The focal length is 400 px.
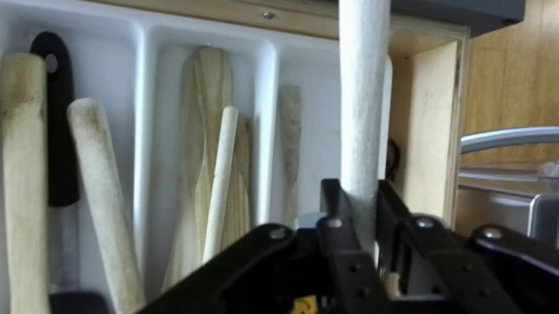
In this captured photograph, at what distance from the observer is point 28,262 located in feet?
0.816

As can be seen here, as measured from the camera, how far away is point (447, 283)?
0.092 m

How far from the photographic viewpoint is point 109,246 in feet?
0.878

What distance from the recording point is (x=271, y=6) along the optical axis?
25.8 cm

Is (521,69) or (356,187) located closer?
(356,187)

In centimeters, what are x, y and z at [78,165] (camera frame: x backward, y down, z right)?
(-28.5, 0.6, -14.3)

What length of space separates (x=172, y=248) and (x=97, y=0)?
0.579 ft

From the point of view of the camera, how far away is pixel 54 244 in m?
0.298

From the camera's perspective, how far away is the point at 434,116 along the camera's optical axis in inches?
12.40

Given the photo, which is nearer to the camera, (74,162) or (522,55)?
(74,162)

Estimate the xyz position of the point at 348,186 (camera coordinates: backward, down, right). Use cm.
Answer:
(-15.1, 1.1, 2.6)

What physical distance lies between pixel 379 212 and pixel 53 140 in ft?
0.760

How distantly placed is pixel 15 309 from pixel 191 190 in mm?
130

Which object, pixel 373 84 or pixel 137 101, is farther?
pixel 137 101

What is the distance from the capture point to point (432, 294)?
0.325 feet

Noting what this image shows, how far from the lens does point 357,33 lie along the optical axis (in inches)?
5.22

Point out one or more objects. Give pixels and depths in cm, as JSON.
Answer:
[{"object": "open drawer", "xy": [428, 131], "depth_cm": 32.1}]

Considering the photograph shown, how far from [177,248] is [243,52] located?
0.159 metres
